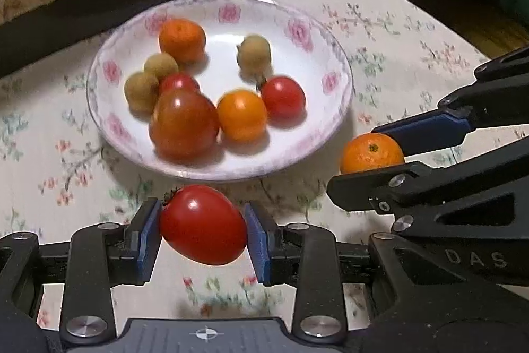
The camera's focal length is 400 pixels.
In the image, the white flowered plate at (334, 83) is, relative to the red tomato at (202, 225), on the right.
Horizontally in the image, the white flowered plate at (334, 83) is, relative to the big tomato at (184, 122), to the right.
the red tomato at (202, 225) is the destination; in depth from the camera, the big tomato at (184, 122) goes closer
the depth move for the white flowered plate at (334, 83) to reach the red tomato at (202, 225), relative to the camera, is closer
